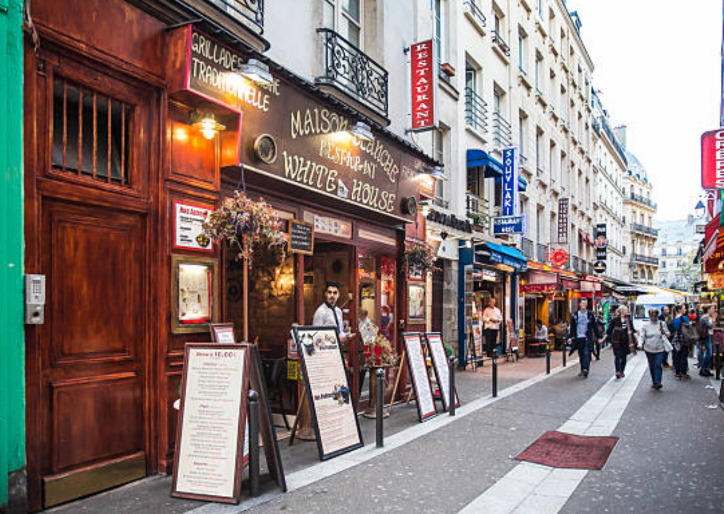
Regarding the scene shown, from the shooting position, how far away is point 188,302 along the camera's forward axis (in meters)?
5.82

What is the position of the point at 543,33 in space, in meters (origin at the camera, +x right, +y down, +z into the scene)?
(7.94, -9.75, 25.53)

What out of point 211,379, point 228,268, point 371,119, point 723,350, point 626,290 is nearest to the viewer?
point 211,379

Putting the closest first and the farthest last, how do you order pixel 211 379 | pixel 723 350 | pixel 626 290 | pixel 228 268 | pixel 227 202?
pixel 211 379
pixel 227 202
pixel 228 268
pixel 723 350
pixel 626 290

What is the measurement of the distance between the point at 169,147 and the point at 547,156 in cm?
2241

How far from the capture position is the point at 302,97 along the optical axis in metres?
7.70

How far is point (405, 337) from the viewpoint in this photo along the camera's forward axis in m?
8.31

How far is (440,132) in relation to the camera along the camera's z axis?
618 inches

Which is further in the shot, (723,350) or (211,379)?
(723,350)

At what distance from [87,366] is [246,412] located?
58.0 inches

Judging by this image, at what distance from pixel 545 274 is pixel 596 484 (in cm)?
1755

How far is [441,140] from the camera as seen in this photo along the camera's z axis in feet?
51.5

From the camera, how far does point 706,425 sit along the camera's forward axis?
8.02 metres

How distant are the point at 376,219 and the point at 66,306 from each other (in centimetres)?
577

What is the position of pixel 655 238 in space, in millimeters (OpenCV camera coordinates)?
(32815, -2030, 65671)

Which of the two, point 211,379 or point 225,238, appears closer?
point 211,379

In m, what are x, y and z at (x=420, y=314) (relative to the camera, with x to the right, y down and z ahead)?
(1.10, 1.09, 11.05)

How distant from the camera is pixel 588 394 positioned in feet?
35.9

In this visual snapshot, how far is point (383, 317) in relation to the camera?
9.90 meters

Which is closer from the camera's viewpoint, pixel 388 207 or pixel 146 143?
pixel 146 143

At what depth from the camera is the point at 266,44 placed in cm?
722

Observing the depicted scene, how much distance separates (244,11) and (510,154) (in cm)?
1281

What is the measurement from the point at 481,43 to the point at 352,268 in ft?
38.8
